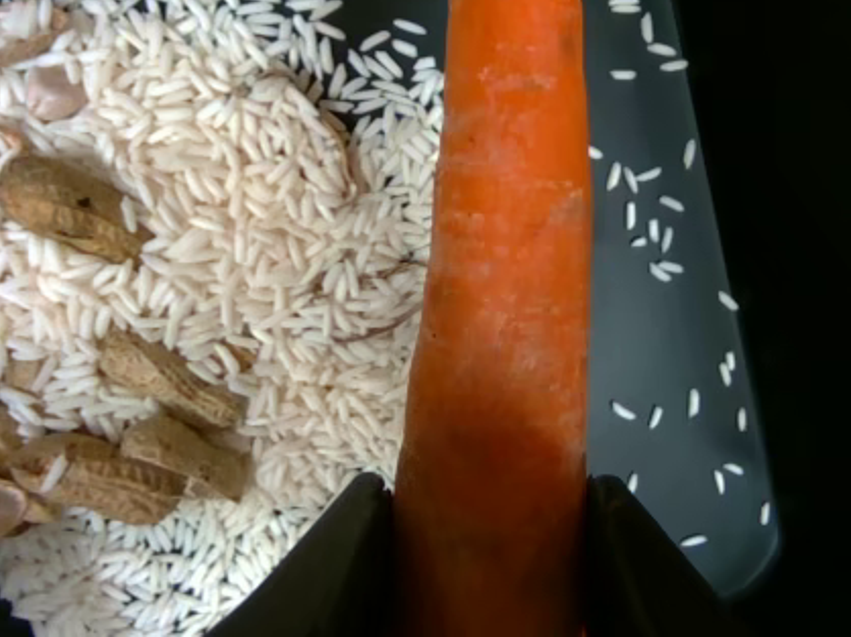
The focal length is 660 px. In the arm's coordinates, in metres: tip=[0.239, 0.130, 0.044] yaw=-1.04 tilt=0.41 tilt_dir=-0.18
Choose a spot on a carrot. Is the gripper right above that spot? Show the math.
Carrot: pixel (491, 460)
Where the gripper would land: (479, 506)
Offset right in the image ≈ -0.002 m
Offset up in the image ≈ 0.013 m
Image right, in the arm's axes = (cos(yaw), sin(yaw)) = (cos(-1.04), sin(-1.04)) = (0.506, -0.862)
Image up, in the arm's axes = (-sin(yaw), cos(yaw)) = (0.862, 0.506)
Move = offset right * image right + offset up * image up = -0.002 * (0.506, -0.862) + 0.013 * (0.862, 0.506) = (0.010, 0.008) m
Target = tip + move = (0.239, 0.130) + (0.010, 0.008) = (0.249, 0.138) m
Distance to move = sqrt(0.010^2 + 0.008^2) = 0.013 m
Lined up (within 0.02 m)? 0.013 < 0.02, so yes
